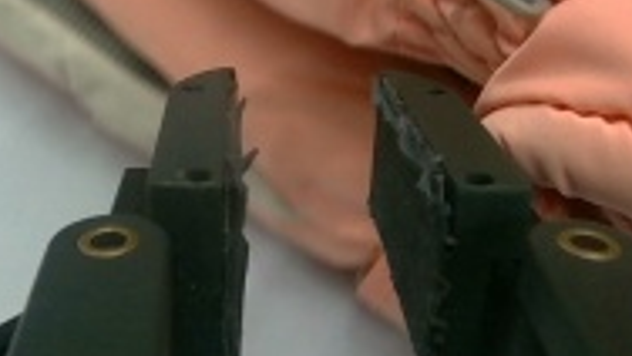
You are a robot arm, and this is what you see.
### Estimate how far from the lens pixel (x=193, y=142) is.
Roughly 3.5in

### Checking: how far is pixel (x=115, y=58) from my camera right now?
Roughly 6.5in

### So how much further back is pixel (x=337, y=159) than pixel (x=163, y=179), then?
Roughly 3.4in

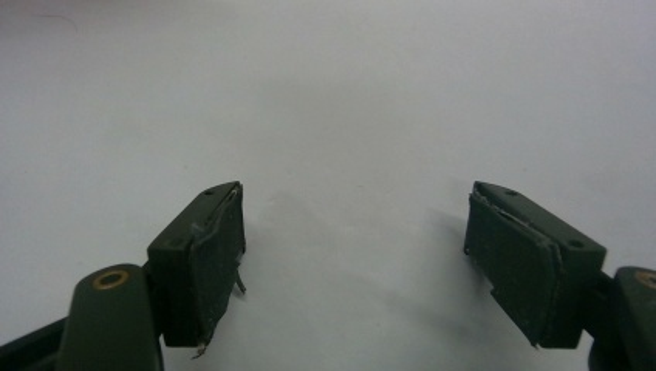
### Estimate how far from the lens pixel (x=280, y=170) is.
Roughly 5.0in

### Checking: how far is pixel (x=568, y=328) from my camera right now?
Roughly 2.5in

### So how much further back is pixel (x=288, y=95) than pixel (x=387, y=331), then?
Roughly 1.6in

